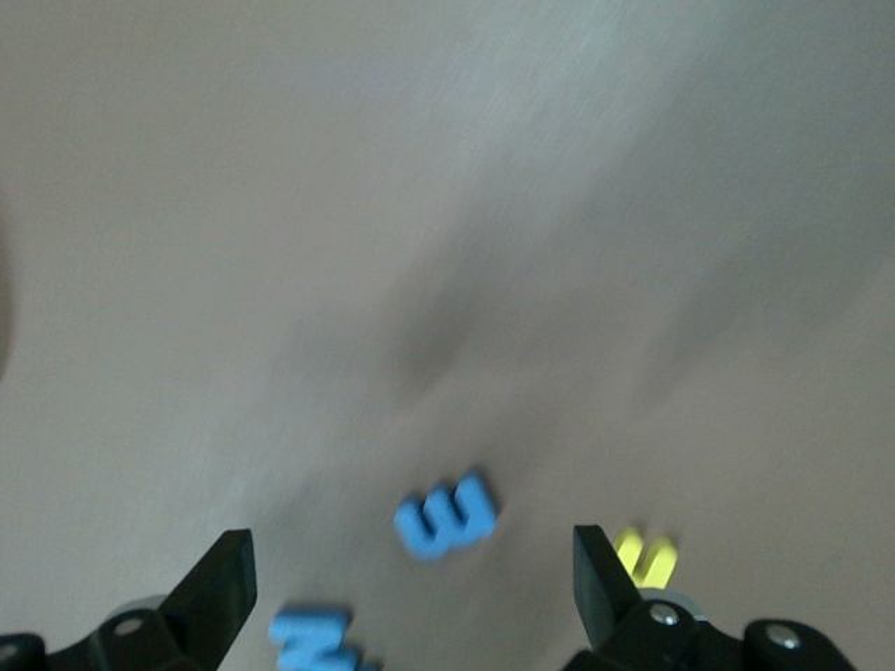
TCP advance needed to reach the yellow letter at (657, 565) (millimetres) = 45
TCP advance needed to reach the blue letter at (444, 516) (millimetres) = 49
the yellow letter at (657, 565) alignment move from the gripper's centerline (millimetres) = 94 to the right, 36 down
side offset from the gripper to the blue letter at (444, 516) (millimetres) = 9 to the right
